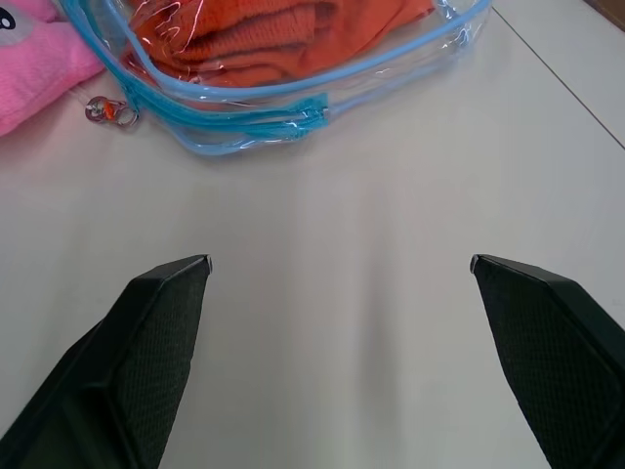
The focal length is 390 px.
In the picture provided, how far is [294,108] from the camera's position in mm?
174

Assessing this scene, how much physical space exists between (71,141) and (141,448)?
18.7 cm

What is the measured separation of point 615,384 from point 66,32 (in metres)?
0.248

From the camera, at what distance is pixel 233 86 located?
193mm

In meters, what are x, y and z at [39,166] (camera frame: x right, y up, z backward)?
(-0.136, 0.033, -0.195)

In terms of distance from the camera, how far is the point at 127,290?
2.84 inches

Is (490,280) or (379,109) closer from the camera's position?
(490,280)

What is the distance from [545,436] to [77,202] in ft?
0.663

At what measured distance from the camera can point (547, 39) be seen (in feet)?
0.806

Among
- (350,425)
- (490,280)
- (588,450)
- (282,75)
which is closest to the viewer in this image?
(588,450)

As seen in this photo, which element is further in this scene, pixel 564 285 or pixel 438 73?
pixel 438 73

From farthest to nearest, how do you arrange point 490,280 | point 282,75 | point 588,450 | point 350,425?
point 282,75, point 350,425, point 490,280, point 588,450

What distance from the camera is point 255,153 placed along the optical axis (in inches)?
7.84

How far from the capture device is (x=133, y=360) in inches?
2.38

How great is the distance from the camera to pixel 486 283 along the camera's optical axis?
93mm

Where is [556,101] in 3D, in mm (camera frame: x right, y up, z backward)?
(149, 78, -228)

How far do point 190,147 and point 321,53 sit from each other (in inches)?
3.40

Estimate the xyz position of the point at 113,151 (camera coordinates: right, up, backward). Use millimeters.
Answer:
(-100, 41, -198)

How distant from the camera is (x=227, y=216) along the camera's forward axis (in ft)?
0.612

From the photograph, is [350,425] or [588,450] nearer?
[588,450]

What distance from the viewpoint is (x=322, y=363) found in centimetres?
16.2

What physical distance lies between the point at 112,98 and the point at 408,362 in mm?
195

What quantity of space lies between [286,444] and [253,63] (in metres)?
0.174
